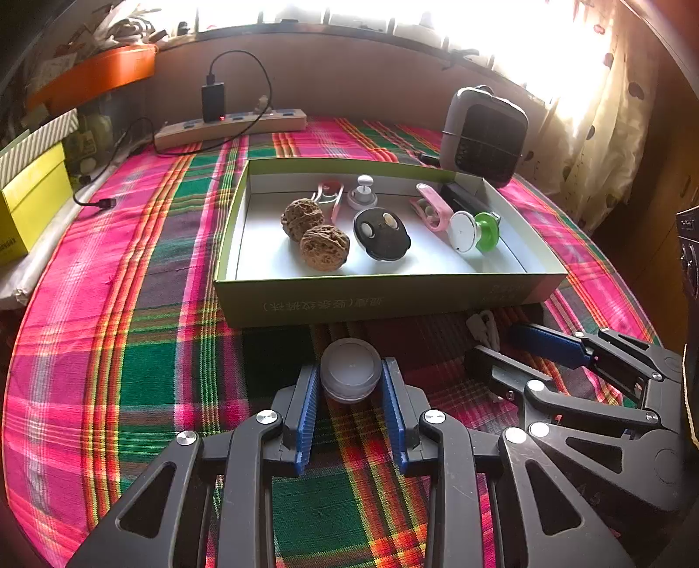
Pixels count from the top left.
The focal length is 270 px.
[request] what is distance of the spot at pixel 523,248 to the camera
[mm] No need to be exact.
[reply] Roughly 206 millimetres.
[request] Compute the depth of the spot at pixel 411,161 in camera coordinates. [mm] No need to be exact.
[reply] Roughly 331 millimetres.
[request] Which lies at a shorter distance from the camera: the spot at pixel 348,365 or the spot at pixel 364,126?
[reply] The spot at pixel 348,365.
